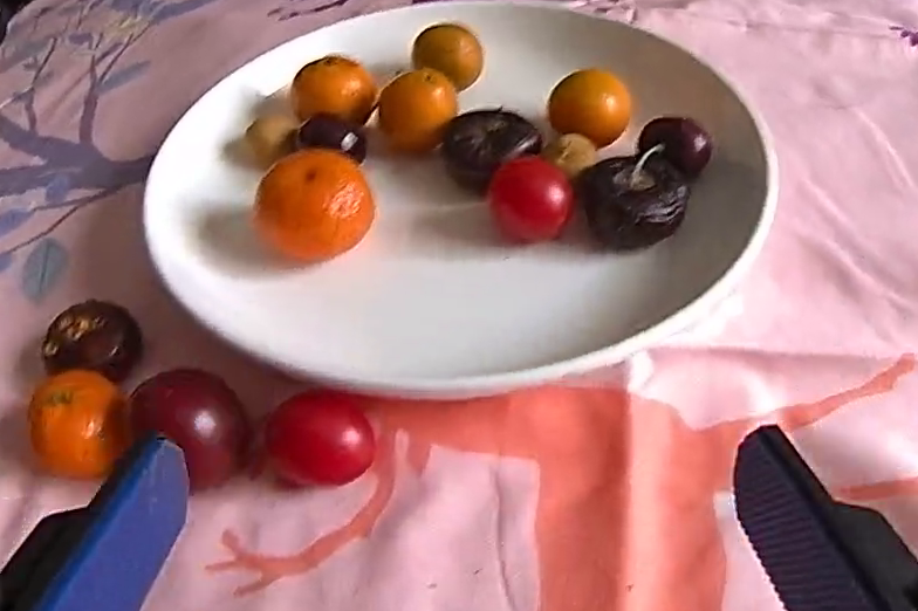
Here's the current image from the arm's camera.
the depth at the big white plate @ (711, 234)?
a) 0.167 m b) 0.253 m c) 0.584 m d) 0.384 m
b) 0.253 m

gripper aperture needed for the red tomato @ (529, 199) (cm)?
3.0 cm

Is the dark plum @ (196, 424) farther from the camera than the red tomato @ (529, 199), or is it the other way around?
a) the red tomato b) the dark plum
a) the red tomato

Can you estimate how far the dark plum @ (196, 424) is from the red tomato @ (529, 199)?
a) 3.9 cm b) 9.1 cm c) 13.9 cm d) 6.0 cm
c) 13.9 cm

